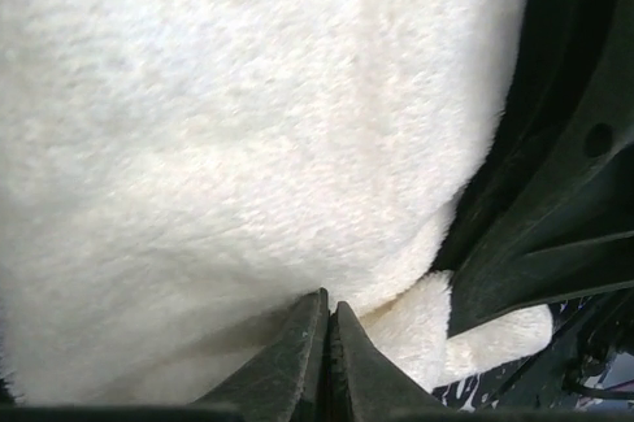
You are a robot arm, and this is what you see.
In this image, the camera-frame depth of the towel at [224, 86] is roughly 10.5 cm.
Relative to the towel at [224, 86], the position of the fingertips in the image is lower.
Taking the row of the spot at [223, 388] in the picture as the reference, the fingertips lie above it.
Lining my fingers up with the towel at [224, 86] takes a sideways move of 1.9 cm to the left.
